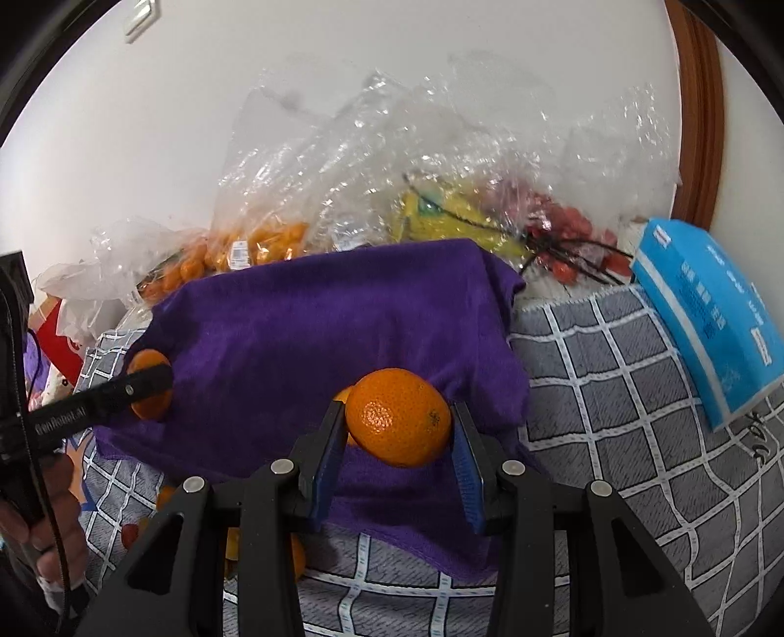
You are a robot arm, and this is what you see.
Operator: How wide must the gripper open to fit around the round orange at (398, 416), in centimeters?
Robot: roughly 4.2 centimeters
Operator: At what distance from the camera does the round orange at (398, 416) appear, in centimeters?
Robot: roughly 10.3 centimeters
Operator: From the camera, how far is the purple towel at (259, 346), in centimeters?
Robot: roughly 24.0 centimeters
